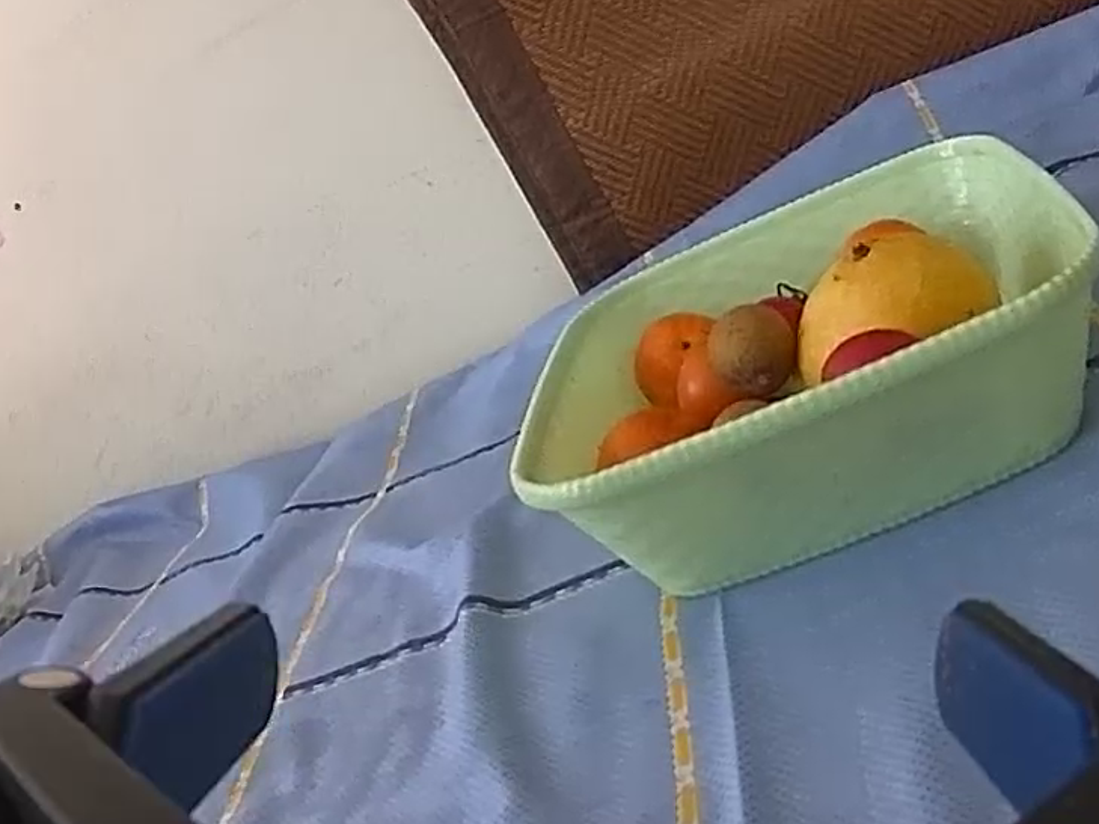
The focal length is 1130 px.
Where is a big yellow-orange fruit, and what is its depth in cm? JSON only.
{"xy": [915, 285], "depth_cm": 29.7}
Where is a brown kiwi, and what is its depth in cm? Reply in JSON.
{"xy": [748, 339], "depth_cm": 32.2}
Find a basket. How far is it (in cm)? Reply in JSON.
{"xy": [840, 461], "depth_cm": 27.7}
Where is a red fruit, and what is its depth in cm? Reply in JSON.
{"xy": [866, 345], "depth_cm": 28.1}
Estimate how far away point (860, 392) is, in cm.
26.1
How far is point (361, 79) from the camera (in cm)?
56.8
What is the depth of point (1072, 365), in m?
0.269
